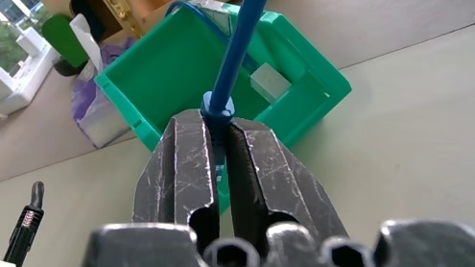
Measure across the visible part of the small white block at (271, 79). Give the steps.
Physical size ≈ 2.2 cm
Edge pixels: (259, 94), (279, 72)
Size in the image = √((279 - 259)² + (94 - 72)²) = 30 px
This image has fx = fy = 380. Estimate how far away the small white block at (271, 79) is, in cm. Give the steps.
Depth = focal length · physical size / size in the image = 380 · 2.2 / 30 = 27.9 cm
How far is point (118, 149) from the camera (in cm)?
37.8
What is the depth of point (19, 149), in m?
0.52
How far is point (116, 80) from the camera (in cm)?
34.0
